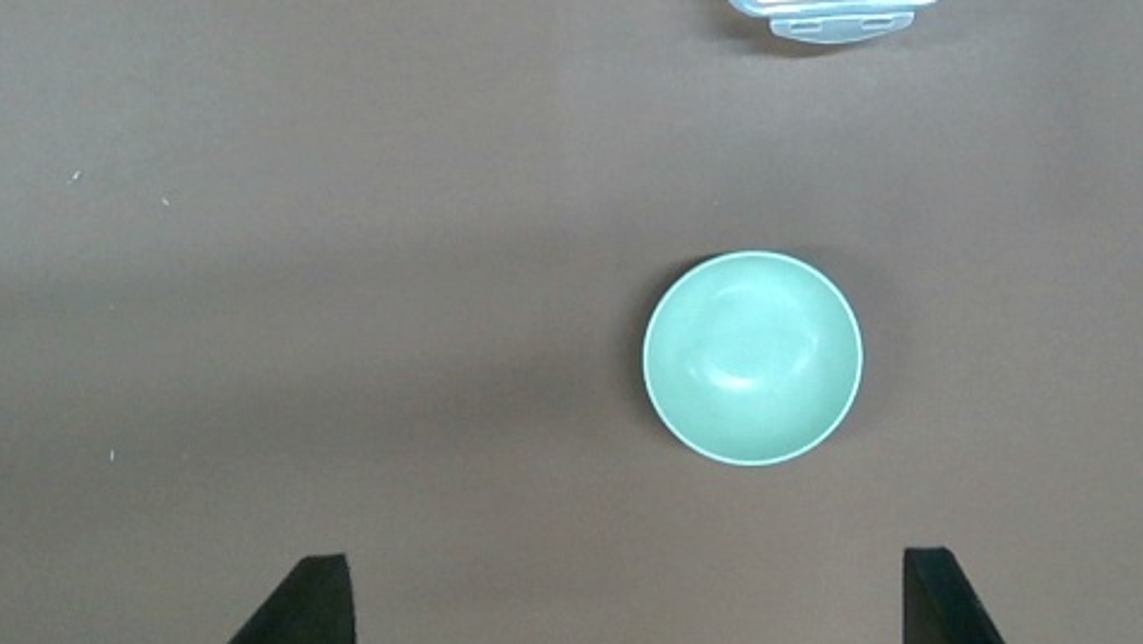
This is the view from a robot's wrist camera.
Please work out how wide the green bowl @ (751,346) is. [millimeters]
about 139 millimeters
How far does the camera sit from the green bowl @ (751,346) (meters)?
about 0.611 meters
